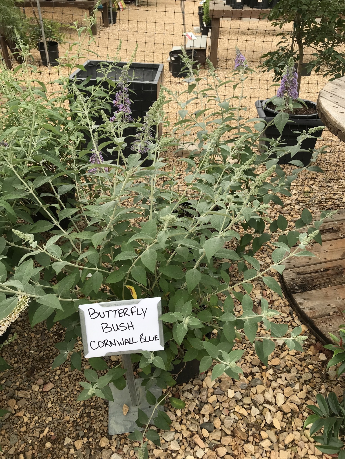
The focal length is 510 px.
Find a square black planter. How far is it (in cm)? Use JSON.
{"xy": [138, 86], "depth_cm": 279.1}
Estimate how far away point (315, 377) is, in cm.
188.3
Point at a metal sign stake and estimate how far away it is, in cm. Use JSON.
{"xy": [130, 380], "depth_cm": 166.8}
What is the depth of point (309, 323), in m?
1.994
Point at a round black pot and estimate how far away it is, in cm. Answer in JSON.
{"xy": [291, 115], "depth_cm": 284.6}
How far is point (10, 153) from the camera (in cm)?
163.6
